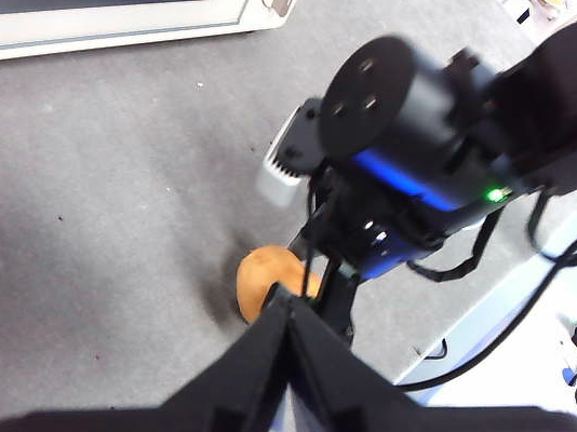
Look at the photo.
Any idea how far the surface at 260,199 is from the surface at 319,53, in m? Use a full sentence.
The actual distance between the surface at 260,199 and the surface at 319,53 is close to 0.234 m.
What's the camera depth reading for the surface at 319,53, in m? Use a full sentence.
The distance from the camera to the surface at 319,53 is 0.595 m.
Need depth of the surface at 557,104 from the camera. In m, please. Use a full sentence.
The camera is separated from the surface at 557,104 by 0.212 m.
From the camera, how far is the surface at 161,115, in m? Use a full sentence.
The surface at 161,115 lies at roughly 0.457 m from the camera.
Along the viewing direction, how far away is the surface at 52,174, in m? Use a full sentence.
Looking through the camera, the surface at 52,174 is about 0.388 m away.
Measured from the camera, is the surface at 567,42 farther than the surface at 255,42?
nope
